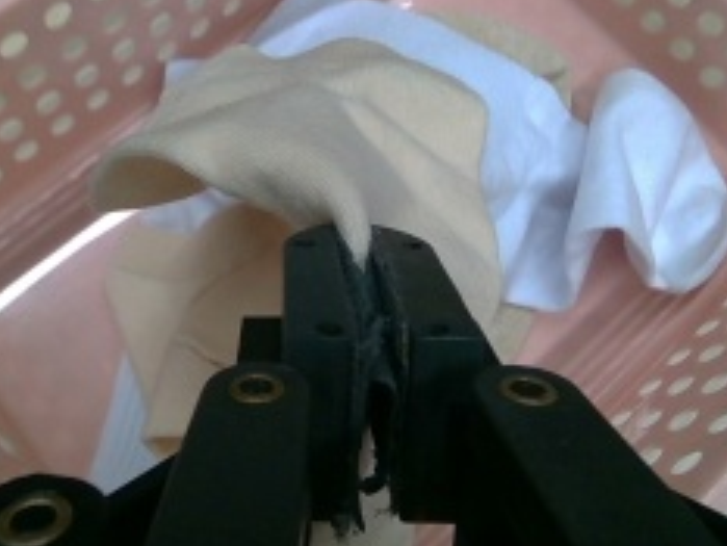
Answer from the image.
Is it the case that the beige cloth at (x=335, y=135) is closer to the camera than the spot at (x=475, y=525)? Nope
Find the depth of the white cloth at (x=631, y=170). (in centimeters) 23.3
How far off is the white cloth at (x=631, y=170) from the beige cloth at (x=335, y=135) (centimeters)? 13.0
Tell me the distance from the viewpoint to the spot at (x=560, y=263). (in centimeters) 23.8
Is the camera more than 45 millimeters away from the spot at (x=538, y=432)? Yep
